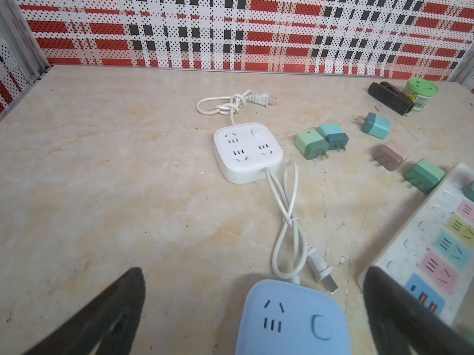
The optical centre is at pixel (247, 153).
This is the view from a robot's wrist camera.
### Tell me the x, y, z offset in centimetres from the gripper's fingertips to the power strip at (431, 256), along camera axes x right, y down, z forward.
[21.0, 6.2, 16.9]

